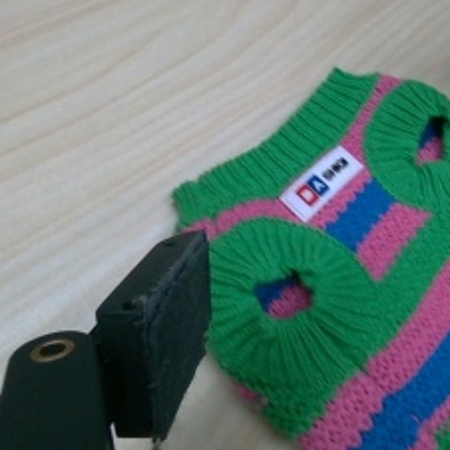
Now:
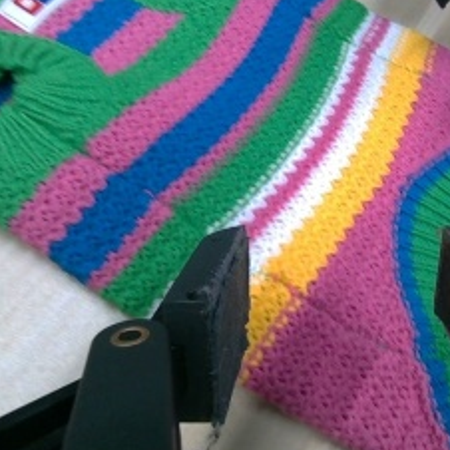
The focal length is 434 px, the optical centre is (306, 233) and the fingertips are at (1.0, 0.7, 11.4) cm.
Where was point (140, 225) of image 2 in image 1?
out of view
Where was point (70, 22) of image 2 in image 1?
[337, 214]
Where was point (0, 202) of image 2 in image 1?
[296, 417]
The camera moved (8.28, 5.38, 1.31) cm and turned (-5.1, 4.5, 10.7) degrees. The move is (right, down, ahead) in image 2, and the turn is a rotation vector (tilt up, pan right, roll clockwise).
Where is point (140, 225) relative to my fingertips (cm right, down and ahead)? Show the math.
Match in image 1: out of view, so can't triangulate
Depth by eye ≈ 13.0 cm
Right of the camera = (x - centre x) × depth / focal length = (140 - 306) × 13.0 / 434 = -5.0 cm
Down from the camera = (y - centre y) × depth / focal length = (225 - 233) × 13.0 / 434 = -0.2 cm
Offset = (right, down, depth) - fingertips = (-5.0, -0.2, 13.0) - (1.0, 0.7, 11.4) = (-6.0, -0.9, 1.6) cm
Is that point where the fingertips would close? no
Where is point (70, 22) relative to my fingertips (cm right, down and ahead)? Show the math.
Match in image 1: (337, 214)
Lens distortion: small
With the camera's turn undone = (337, 214) rotated by (5.1, -4.5, -10.7) degrees = (295, 173)
Parallax in x = 295 - 70 = 225 px
Pixels from centre = 295 - 306 = -11 px
Depth = (focal length × move right - pixels from centre × move ahead) / parallax = (434 × 8.28 - (-11) × 1.31) / 225 = (3593.52 - (-14.41)) / 225 = 3607.93 / 225 = 16.0 cm
Right of the camera ≈ -8.8 cm
Down from the camera ≈ -7.9 cm
Offset = (right, down, depth) - fingertips = (-8.8, -7.9, 16.0) - (1.0, 0.7, 11.4) = (-9.8, -8.6, 4.6) cm
Is that point where the fingertips would close? no
